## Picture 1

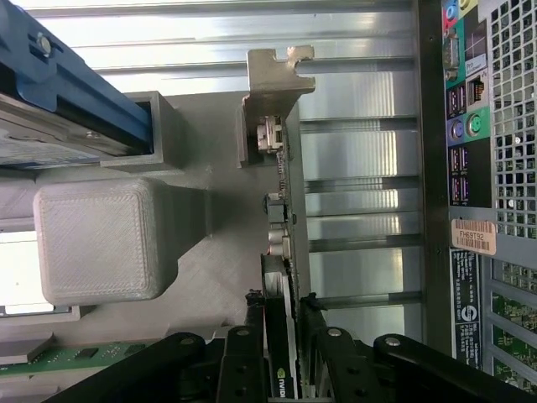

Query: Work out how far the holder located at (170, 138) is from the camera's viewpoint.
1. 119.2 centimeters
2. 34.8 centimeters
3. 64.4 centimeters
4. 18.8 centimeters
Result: 4
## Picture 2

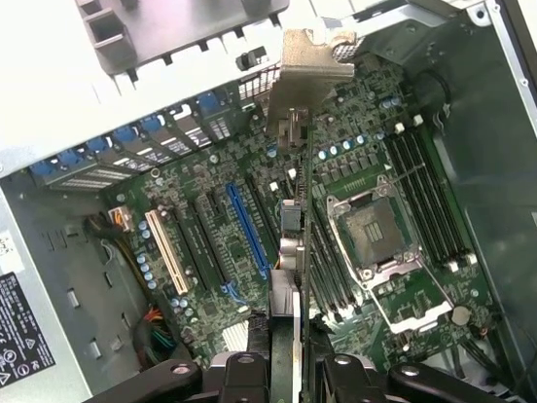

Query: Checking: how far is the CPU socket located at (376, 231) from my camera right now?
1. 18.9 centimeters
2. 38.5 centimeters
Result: 2
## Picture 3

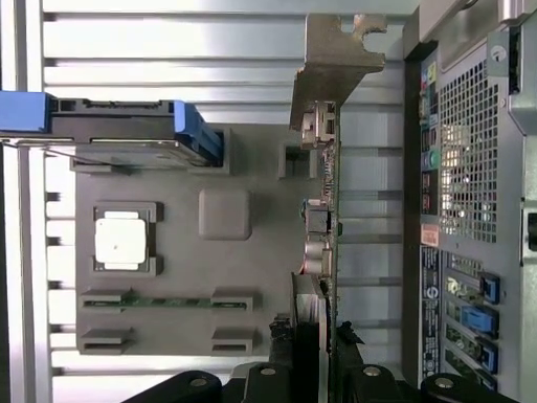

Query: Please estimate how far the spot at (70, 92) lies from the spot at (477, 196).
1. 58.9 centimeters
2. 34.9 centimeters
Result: 2
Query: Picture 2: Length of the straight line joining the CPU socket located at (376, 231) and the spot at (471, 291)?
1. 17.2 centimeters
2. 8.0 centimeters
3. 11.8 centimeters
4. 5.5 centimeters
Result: 3
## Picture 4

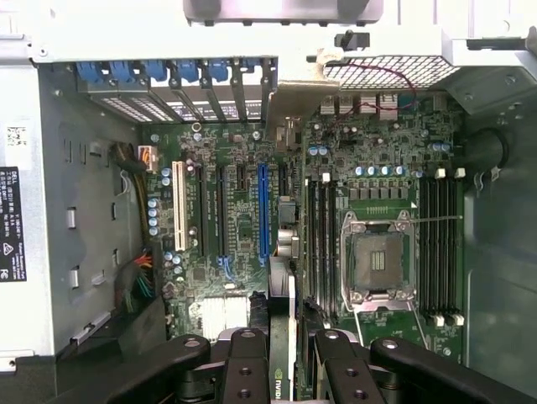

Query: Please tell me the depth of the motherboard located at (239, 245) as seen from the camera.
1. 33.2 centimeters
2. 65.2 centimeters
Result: 1
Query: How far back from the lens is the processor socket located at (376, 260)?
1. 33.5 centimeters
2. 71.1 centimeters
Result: 1
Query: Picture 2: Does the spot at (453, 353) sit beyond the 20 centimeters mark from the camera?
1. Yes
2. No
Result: 1
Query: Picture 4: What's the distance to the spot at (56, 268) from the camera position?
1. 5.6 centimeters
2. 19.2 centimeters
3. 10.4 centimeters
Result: 2
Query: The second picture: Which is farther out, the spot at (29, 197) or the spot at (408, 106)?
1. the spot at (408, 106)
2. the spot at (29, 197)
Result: 1
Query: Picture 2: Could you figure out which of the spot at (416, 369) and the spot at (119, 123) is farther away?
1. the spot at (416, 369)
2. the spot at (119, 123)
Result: 2
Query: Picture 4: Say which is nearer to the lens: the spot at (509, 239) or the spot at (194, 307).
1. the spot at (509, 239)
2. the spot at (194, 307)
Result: 1
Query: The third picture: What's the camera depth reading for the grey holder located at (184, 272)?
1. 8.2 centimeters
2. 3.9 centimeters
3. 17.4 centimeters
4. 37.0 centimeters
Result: 4
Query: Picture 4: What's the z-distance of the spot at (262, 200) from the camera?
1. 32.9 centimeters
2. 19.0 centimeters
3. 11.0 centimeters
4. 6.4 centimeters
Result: 1
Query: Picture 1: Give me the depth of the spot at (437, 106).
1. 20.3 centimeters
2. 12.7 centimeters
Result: 1
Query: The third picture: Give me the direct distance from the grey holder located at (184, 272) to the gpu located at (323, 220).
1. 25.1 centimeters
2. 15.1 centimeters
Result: 1
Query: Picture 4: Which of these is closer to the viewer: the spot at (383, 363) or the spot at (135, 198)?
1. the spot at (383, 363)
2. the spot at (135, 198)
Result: 1
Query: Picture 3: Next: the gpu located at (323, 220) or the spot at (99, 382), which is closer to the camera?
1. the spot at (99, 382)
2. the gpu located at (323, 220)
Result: 2
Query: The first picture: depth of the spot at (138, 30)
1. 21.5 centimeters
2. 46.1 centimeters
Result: 1
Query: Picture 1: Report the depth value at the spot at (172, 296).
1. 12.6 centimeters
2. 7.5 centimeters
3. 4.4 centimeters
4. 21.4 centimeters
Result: 4
